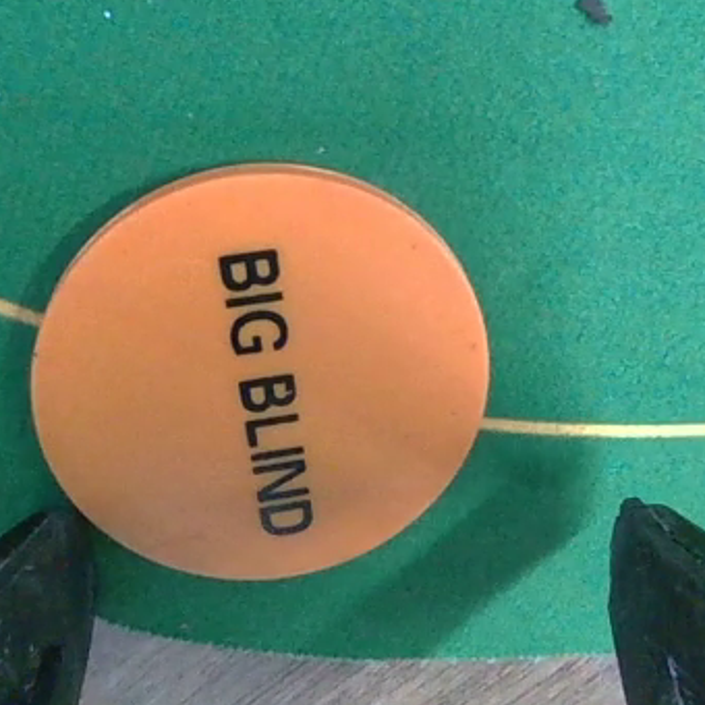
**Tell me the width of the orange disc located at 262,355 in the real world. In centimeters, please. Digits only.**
4.8

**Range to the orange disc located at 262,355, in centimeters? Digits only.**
8.6

